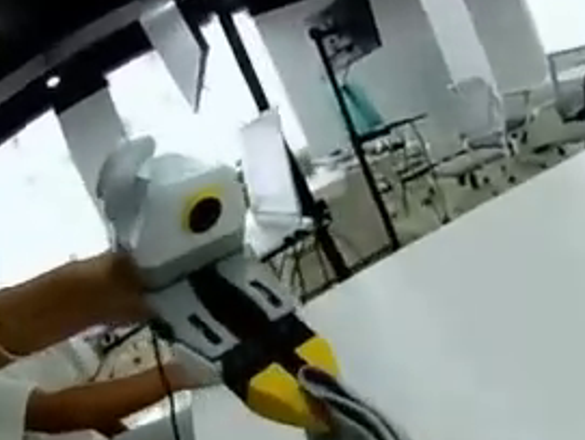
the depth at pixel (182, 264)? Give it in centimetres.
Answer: Somewhere near 27.0 cm.
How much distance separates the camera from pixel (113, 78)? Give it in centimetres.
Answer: It's about 470.7 cm away.
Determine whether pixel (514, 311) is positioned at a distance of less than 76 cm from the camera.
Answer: yes
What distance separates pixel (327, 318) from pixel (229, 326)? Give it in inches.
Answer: Approximately 19.4 in.
